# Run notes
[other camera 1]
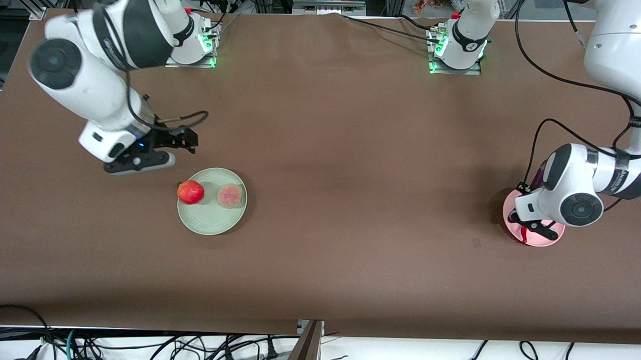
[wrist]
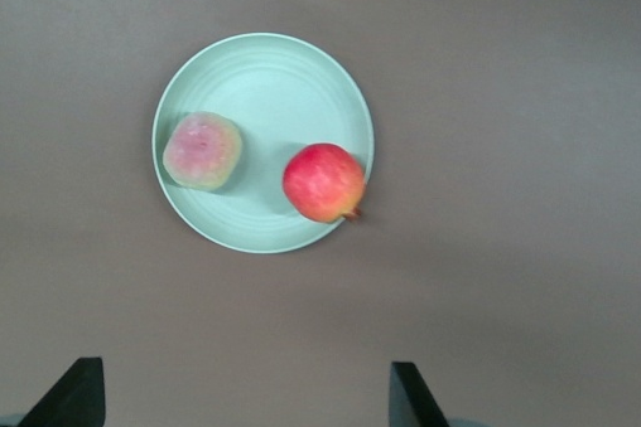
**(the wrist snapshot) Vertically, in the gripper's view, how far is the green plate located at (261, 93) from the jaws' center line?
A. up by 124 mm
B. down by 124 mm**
A. up by 124 mm

